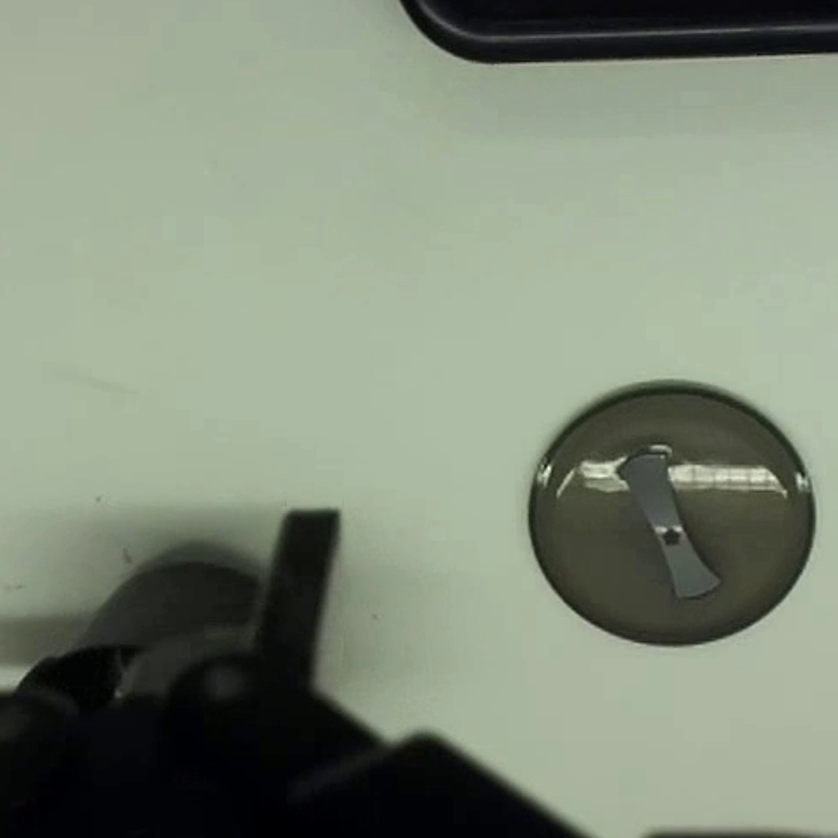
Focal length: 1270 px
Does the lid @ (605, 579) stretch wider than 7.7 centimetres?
yep
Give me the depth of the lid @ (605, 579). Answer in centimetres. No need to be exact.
Estimated at 52 centimetres.
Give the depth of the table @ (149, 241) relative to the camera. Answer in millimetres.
It's 508 millimetres away.
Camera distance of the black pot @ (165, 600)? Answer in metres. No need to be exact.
The camera is 0.50 metres from the black pot @ (165, 600).
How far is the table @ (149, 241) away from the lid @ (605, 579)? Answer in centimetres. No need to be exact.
They're about 23 centimetres apart.
